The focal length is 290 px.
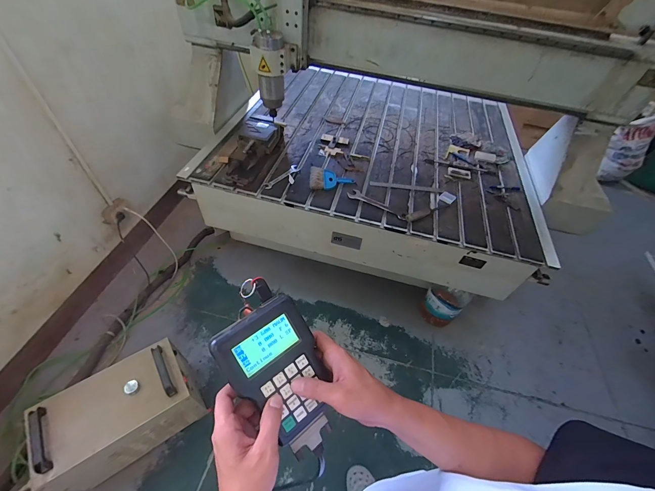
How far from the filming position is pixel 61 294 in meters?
1.42

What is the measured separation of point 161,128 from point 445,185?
161.8 centimetres

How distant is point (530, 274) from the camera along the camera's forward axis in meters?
1.10

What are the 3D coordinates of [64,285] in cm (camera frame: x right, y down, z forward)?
(-126.9, 19.4, 142.3)

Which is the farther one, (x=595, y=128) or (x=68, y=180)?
(x=68, y=180)

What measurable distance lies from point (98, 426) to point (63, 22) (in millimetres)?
1468

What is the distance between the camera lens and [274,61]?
3.487 ft

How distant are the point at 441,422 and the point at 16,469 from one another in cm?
151.1

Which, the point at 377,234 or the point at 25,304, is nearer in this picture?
the point at 377,234

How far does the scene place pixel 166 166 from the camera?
1.89 metres

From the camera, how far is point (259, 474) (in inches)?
11.34

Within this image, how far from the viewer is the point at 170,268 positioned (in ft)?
5.71

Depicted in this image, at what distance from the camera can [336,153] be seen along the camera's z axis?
1.37 meters

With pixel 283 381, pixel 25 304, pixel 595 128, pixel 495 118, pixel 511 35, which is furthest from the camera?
pixel 495 118

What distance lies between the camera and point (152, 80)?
5.031 ft

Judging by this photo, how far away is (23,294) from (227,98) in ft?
4.06

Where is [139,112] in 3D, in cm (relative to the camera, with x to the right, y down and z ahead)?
(-99.4, -70.5, 155.9)

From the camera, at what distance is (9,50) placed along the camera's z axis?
1003 mm

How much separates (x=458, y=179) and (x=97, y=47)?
164.2 cm

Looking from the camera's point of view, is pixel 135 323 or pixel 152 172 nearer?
pixel 135 323

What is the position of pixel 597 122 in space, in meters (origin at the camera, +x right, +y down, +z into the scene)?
(1.041, -0.475, 1.136)

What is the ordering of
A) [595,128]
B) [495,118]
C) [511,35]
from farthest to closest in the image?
1. [495,118]
2. [595,128]
3. [511,35]

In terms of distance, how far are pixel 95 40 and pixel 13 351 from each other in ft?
4.49
